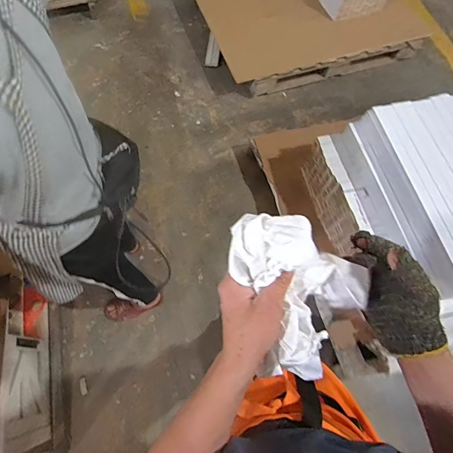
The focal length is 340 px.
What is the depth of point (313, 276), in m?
0.295
